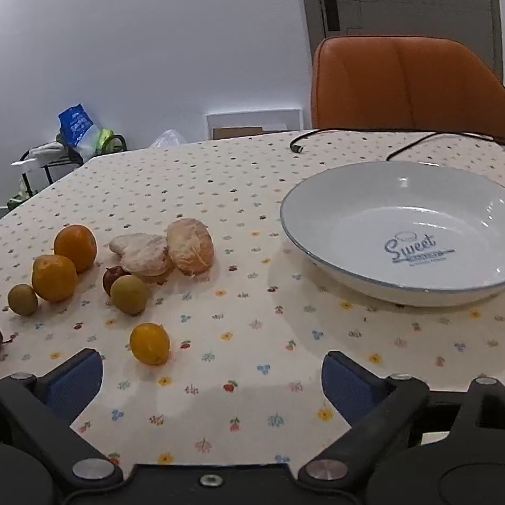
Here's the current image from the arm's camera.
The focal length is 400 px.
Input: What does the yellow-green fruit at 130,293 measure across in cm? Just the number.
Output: 2.8
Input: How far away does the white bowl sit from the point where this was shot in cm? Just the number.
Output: 30.7
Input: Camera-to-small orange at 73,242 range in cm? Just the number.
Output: 33.6
